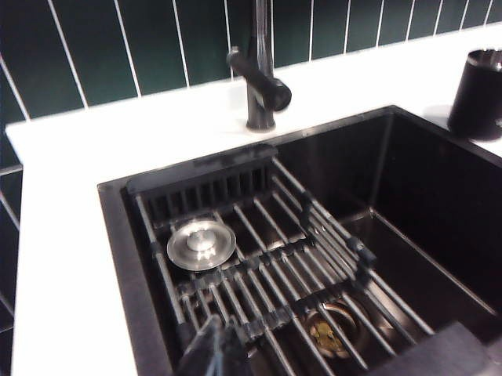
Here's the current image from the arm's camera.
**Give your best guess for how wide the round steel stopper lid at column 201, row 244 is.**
About 85 mm

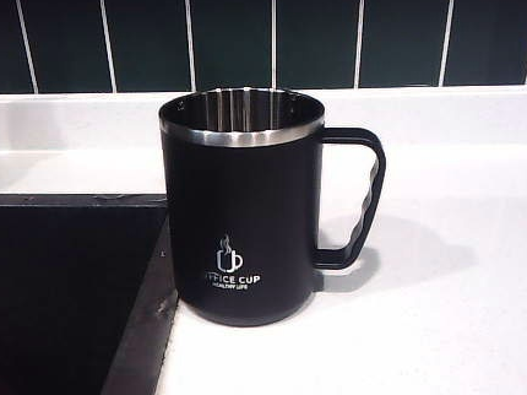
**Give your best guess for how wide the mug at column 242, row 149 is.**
About 112 mm

